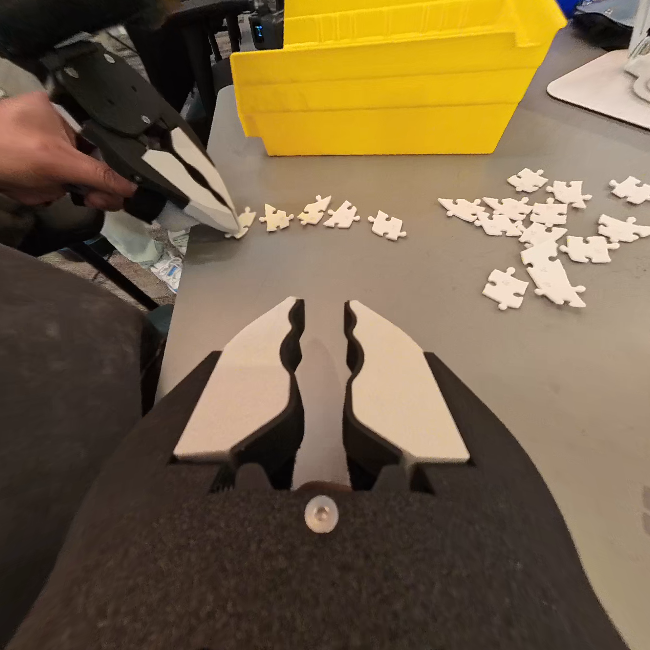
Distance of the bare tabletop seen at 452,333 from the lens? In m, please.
0.204 m.
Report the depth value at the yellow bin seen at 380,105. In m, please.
0.277 m.
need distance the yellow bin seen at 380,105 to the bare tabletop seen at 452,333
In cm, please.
24.4 cm.
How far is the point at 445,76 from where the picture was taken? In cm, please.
24.7 cm.
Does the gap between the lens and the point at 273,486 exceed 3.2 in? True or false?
True.
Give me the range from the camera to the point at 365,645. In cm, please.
3.6 cm.
